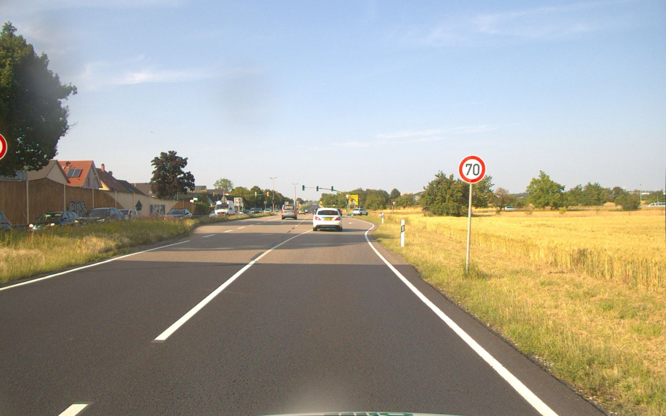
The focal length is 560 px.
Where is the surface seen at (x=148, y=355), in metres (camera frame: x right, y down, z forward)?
(-1.93, 1.46, 5.70)

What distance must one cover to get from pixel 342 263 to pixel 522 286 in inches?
222

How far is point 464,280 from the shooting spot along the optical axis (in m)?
11.6

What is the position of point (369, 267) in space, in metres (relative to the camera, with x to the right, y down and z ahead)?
(0.79, 1.54, 14.42)

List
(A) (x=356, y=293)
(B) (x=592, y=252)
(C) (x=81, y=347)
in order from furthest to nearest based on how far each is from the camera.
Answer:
1. (B) (x=592, y=252)
2. (A) (x=356, y=293)
3. (C) (x=81, y=347)

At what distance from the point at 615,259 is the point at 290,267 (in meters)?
7.76

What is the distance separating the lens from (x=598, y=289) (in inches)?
407

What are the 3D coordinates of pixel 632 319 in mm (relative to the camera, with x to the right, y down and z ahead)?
(4037, 1496, 7677)

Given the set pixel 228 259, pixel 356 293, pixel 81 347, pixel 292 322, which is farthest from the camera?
pixel 228 259

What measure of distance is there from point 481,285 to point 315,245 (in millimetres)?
12099

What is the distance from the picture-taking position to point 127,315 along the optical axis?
25.5 feet

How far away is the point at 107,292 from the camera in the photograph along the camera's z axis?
990 cm

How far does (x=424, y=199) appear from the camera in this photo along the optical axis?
70.4 m

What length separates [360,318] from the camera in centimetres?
779

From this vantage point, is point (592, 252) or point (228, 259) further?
point (228, 259)

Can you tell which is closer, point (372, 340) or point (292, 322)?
point (372, 340)

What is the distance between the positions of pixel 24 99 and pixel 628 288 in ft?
131

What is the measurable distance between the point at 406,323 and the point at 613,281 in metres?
7.32

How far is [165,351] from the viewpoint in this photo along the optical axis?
19.5 feet

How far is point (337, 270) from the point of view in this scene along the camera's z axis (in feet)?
44.1

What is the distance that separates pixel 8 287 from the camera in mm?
10281

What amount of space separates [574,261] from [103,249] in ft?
42.4
